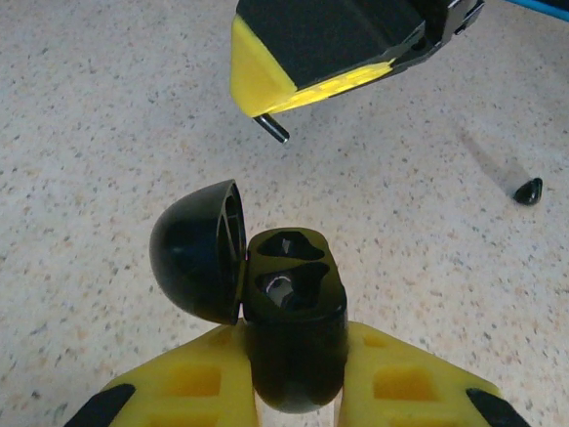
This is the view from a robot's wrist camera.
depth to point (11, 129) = 22.8 cm
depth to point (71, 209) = 19.9 cm
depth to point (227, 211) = 9.0 cm
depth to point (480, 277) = 20.1 cm
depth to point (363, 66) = 12.8 cm
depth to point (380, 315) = 18.2 cm
